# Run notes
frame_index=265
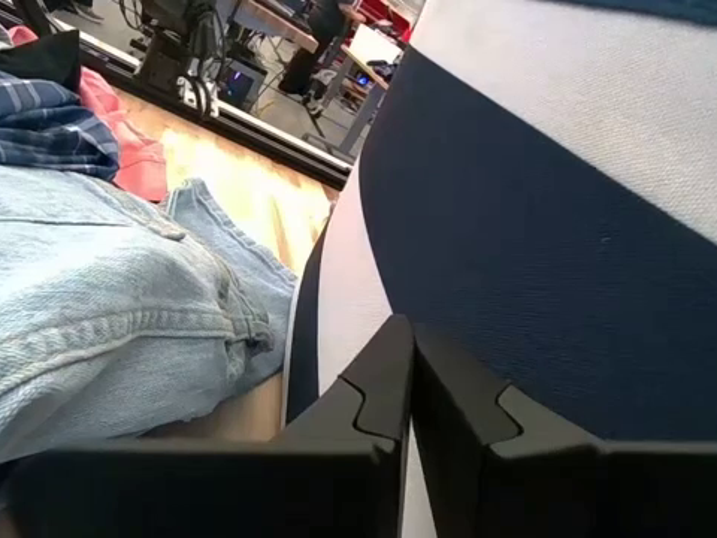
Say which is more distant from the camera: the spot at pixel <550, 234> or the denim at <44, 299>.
denim at <44, 299>

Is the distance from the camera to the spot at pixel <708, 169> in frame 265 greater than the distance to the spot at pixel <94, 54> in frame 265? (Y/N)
N.

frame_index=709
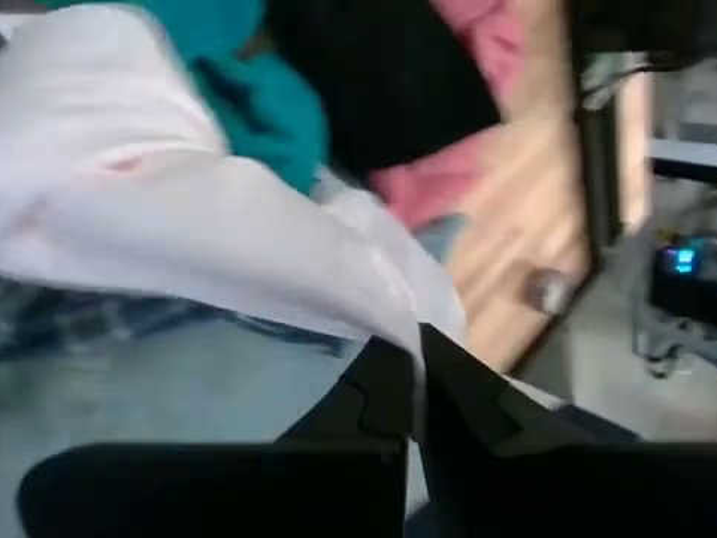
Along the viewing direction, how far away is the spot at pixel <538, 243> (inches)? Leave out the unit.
25.2

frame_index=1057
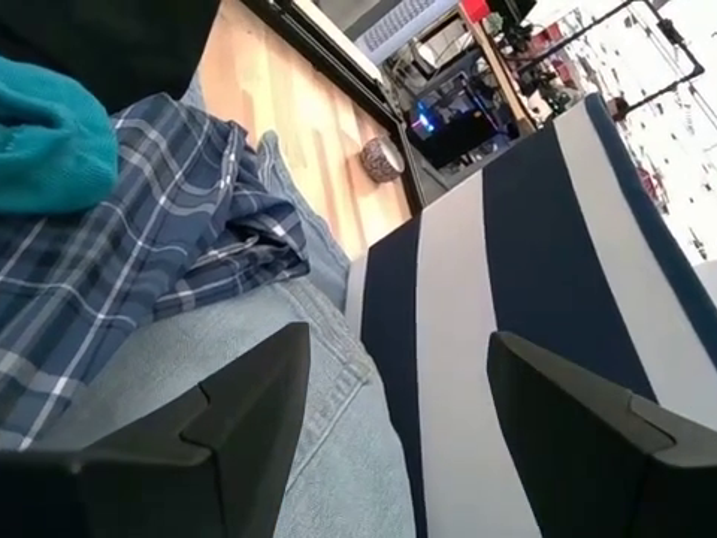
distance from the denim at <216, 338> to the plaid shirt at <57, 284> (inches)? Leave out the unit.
2.7

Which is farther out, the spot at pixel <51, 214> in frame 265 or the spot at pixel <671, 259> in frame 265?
spot at pixel <51, 214> in frame 265

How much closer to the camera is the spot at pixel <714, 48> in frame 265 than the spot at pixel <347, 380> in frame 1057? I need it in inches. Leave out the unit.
6.3

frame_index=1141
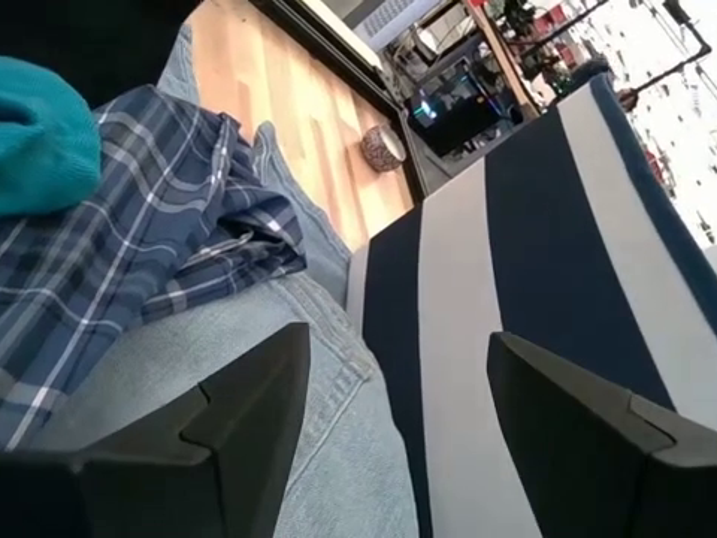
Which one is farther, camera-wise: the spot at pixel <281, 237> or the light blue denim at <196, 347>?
spot at pixel <281, 237>

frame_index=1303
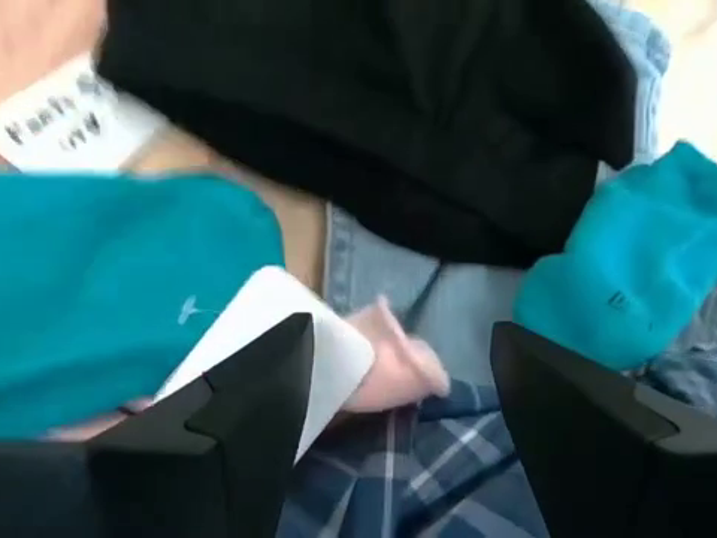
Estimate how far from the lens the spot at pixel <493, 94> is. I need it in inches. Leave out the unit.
7.1

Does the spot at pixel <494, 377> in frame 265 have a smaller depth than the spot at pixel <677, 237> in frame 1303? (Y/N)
Y.

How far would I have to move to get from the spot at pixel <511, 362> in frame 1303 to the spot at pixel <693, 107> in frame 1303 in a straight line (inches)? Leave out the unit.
11.9

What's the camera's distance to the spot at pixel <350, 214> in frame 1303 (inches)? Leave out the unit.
7.3

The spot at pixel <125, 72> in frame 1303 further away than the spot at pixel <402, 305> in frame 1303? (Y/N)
N.

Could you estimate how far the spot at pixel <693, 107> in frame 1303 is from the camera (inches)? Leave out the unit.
12.1

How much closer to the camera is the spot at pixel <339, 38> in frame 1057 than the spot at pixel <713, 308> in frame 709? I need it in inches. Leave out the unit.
92.7

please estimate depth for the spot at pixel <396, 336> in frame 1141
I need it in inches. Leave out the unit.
13.7

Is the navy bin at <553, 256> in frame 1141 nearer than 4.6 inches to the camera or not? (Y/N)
N.

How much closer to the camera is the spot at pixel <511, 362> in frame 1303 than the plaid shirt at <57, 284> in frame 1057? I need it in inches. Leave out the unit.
2.0

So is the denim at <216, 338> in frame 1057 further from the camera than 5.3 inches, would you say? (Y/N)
Y.

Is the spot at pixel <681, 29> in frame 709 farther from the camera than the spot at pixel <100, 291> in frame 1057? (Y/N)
Y.

